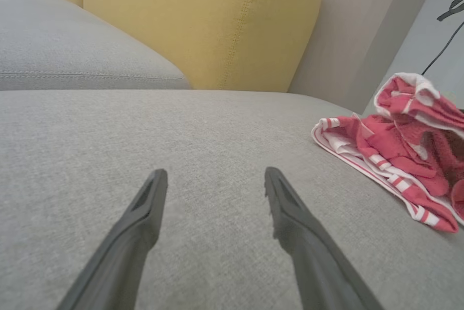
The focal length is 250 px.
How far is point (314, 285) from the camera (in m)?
0.06
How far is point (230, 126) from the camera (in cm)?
25.2
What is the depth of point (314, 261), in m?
0.06
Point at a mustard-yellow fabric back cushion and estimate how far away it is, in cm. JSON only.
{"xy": [221, 14], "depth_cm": 55.6}
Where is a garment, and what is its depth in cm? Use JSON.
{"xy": [429, 154], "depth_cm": 23.5}
